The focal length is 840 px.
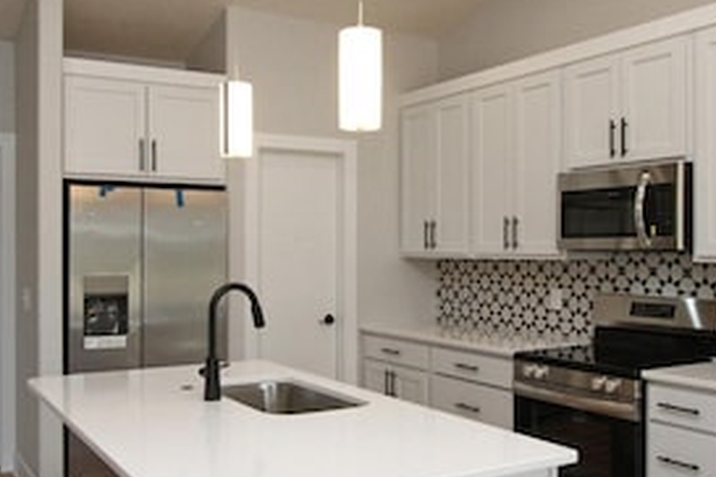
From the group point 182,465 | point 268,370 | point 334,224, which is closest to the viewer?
point 182,465

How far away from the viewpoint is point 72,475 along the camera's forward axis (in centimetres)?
441

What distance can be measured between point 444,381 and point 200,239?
1.58 meters

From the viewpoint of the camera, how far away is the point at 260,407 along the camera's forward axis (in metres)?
2.98

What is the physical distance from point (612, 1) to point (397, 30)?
5.00 feet

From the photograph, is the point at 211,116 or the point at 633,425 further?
the point at 211,116

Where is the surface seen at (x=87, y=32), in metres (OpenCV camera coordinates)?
(-1.60, -1.21, 5.02)

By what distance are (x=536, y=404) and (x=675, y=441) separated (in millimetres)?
762

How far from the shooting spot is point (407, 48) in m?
5.53

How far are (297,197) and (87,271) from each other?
1.34 metres

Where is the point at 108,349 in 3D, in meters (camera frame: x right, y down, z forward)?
(-1.34, 0.61, 4.46)

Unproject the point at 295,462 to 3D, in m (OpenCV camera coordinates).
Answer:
(-0.14, 0.51, 1.88)

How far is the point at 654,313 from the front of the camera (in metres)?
3.95

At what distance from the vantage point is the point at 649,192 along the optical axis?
364 cm

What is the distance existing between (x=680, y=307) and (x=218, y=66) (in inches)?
114

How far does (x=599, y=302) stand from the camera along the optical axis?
13.9ft

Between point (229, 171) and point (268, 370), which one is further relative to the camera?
point (229, 171)

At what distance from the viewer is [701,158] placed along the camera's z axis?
3.47 metres

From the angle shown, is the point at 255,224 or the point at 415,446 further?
the point at 255,224

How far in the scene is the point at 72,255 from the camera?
4.39 metres

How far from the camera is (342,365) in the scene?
17.1ft

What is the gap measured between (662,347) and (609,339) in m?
0.29

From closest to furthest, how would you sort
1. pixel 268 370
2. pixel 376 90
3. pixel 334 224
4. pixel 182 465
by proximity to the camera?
pixel 182 465 → pixel 376 90 → pixel 268 370 → pixel 334 224
